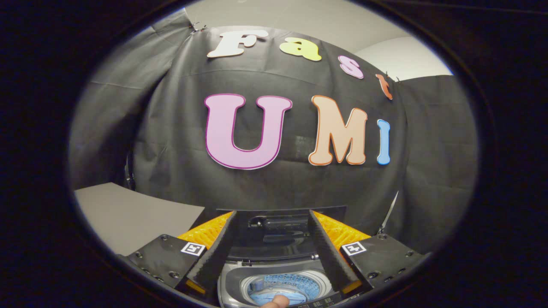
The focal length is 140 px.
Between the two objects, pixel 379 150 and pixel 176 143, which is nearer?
pixel 176 143

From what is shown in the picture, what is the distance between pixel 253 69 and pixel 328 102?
0.331 metres

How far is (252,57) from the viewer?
1.410 feet

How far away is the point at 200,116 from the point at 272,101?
0.265 m

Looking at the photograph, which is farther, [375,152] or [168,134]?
[375,152]

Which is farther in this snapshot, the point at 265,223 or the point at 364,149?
the point at 364,149

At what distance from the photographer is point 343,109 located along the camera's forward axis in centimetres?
51.8

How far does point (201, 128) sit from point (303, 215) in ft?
1.478

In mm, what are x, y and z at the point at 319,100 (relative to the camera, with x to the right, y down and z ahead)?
(160, -257, 469)

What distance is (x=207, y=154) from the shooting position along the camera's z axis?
445 mm

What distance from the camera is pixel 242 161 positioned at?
1.498ft

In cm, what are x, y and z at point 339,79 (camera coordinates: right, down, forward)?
(29.9, -44.2, 52.3)

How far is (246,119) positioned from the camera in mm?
448

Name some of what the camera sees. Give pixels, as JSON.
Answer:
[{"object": "pale plain wall", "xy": [398, 60]}]

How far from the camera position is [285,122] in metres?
0.463

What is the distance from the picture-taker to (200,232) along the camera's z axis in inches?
3.37

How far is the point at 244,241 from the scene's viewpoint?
0.287 m

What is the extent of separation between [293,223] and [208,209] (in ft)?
1.094
